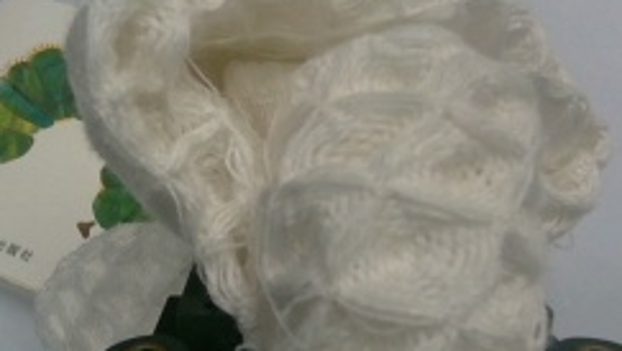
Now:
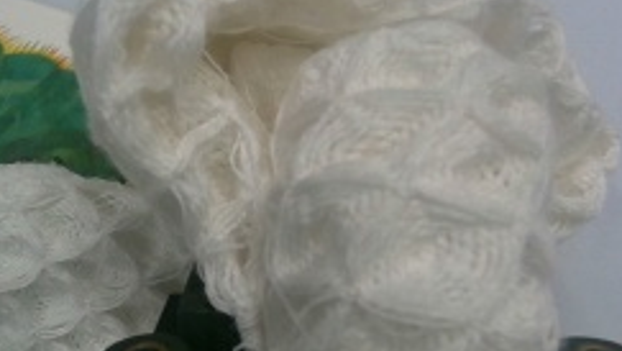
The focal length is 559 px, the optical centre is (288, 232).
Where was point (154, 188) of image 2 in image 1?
moved
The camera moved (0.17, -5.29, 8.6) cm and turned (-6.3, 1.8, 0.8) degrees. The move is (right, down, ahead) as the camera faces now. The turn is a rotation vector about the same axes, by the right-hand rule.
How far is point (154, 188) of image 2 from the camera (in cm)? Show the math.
Same point in image 1: it moved, so can't triangulate
Depth ~ 8.1 cm
